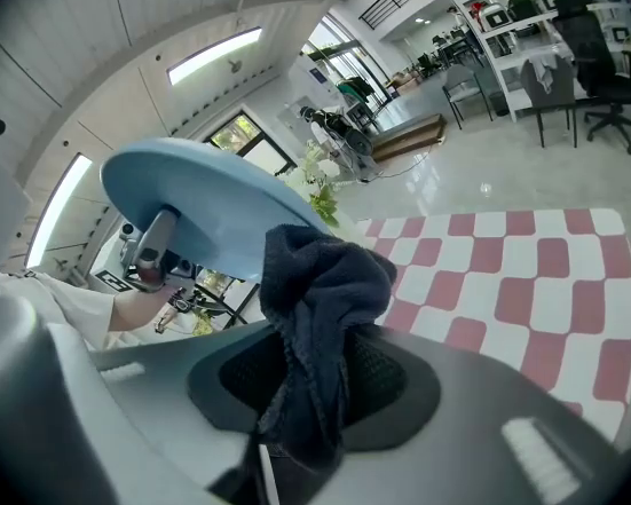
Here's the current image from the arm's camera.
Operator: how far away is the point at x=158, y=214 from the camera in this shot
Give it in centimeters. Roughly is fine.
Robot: Maybe 15 centimeters.
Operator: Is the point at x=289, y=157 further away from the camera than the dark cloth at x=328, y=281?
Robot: Yes.
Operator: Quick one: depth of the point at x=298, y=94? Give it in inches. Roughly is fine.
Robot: Somewhere near 113 inches.
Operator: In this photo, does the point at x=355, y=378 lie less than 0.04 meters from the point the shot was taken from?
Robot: No.
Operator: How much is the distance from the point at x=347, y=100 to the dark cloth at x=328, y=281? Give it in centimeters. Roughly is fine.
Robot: 490 centimeters
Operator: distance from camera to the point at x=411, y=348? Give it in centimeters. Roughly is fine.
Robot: Roughly 7 centimeters.
